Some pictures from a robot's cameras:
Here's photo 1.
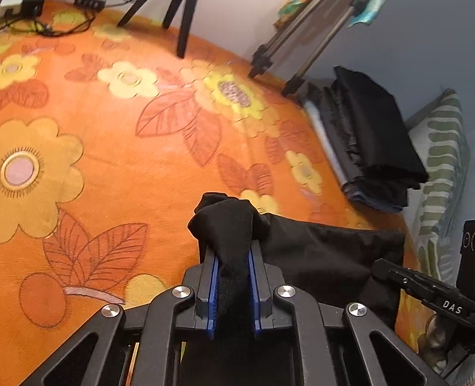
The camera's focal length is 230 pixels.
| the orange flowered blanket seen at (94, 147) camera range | 15.5 cm |
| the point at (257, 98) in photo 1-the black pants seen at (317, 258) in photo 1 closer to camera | The black pants seen at (317, 258) in photo 1 |
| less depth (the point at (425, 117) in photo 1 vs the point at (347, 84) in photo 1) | The point at (347, 84) in photo 1 |
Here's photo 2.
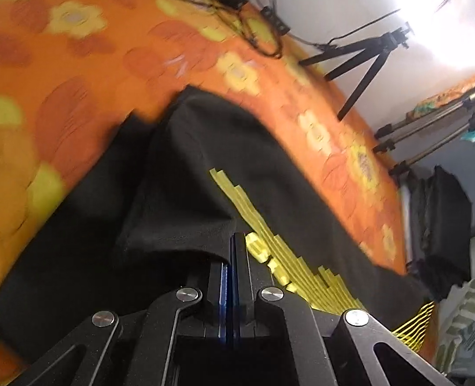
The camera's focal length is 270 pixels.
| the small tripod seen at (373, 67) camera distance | 39.0 cm |
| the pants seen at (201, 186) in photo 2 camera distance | 16.7 cm |
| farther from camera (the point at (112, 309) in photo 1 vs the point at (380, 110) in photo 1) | The point at (380, 110) in photo 1 |
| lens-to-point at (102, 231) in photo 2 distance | 14.9 cm |
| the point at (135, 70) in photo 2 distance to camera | 22.2 cm |
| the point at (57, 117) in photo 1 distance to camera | 14.4 cm |
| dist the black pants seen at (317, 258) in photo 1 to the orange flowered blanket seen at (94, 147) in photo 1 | 19.2 cm |
